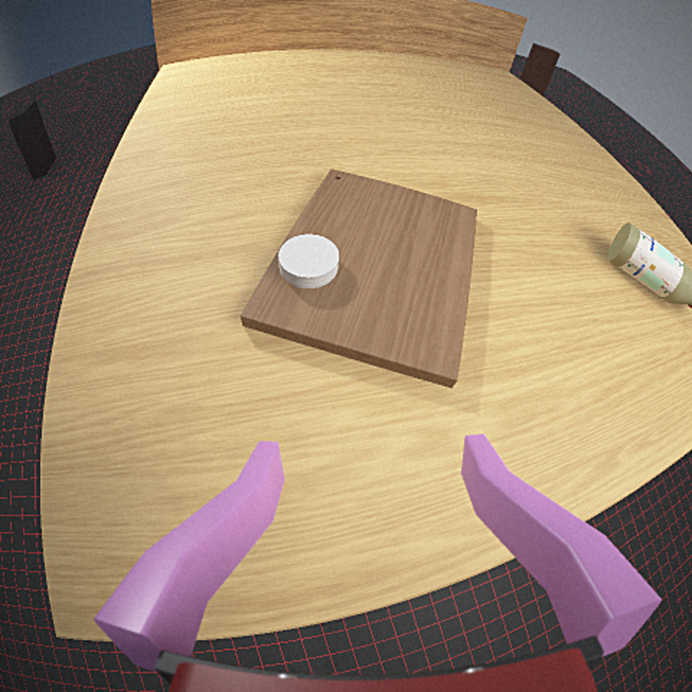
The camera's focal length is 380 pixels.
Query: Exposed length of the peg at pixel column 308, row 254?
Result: 14 mm
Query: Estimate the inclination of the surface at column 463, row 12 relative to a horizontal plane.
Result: 90°
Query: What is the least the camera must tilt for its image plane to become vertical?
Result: 59°
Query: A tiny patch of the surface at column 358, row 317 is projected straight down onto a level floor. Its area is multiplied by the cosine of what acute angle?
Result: 0°
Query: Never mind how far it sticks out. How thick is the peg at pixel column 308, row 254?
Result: 49 mm
